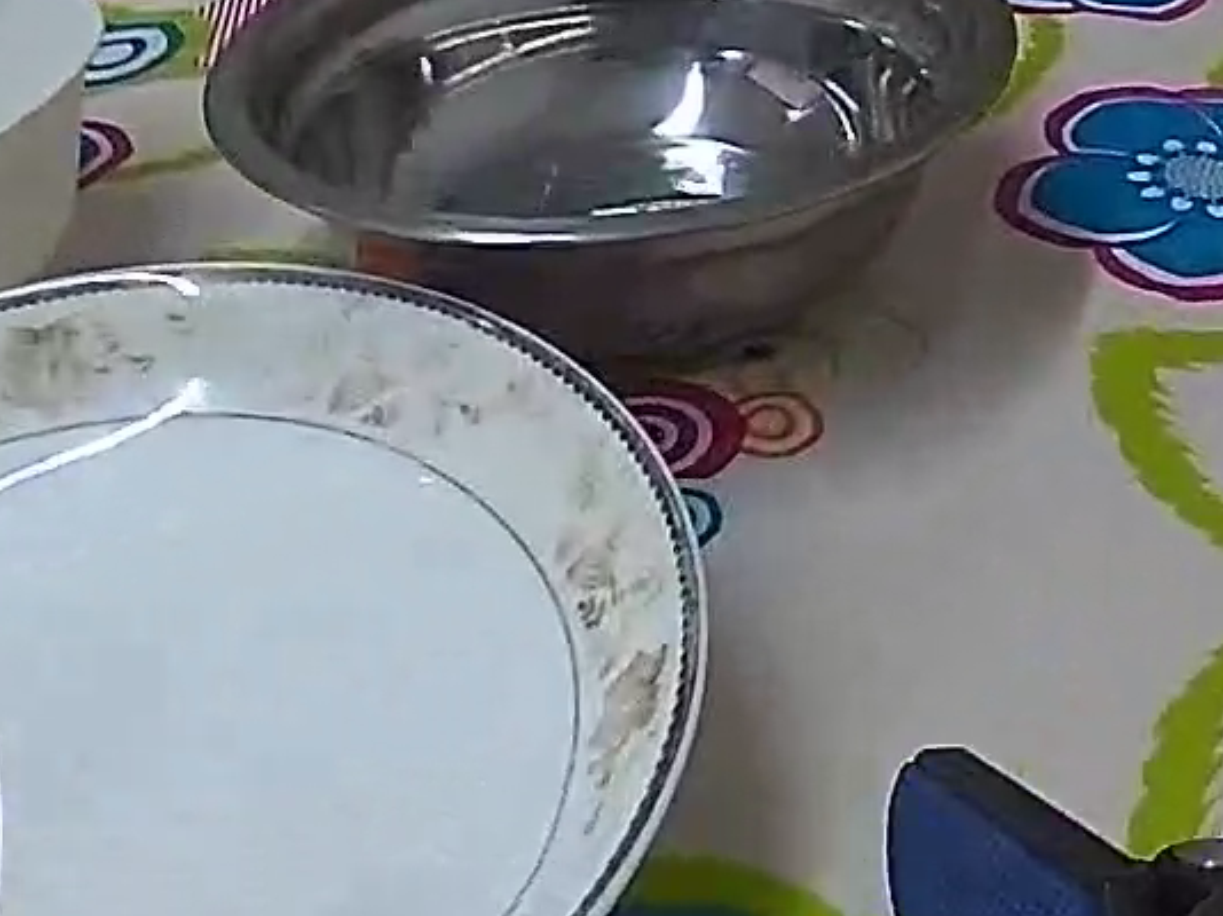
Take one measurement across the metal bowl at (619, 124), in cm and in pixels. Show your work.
Actual span ≈ 12.5 cm
Edges: (209, 128), (967, 128)
Span in pixels = 967 − 209 = 758 px
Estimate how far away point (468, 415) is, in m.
0.25
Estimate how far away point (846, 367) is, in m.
0.28
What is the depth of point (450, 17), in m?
0.34
